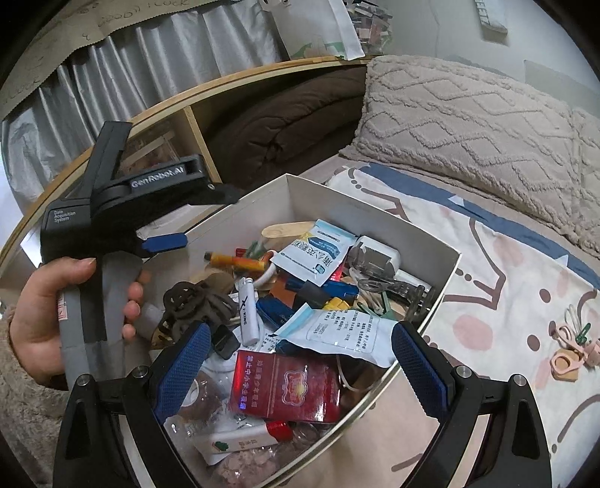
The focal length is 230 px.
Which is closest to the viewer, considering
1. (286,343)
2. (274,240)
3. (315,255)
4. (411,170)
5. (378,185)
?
(286,343)

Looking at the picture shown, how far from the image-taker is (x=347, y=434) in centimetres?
18.3

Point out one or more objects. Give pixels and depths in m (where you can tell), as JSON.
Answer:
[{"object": "red cigarette pack", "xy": [289, 387], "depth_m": 0.162}, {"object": "white box", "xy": [446, 270]}, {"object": "textured pillow", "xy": [469, 124], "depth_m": 0.370}]

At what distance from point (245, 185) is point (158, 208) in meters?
0.388

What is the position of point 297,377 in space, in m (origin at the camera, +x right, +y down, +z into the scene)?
(-0.004, 0.094, 0.167)

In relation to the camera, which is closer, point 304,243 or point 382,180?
point 304,243

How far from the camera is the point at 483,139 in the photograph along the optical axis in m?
0.357

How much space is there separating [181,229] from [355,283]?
436 mm

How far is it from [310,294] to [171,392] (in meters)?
0.168

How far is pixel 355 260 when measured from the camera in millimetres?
265

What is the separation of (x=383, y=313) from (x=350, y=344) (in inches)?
3.02

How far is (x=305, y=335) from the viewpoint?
0.538ft

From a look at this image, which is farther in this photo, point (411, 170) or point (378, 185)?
point (411, 170)

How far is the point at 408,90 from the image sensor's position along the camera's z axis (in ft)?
1.455

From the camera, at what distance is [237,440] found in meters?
0.132

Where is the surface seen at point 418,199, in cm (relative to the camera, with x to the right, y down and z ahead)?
(21.4, -10.8, 37.9)

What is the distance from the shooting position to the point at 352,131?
61.4 cm

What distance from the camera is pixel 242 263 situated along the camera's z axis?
278 mm
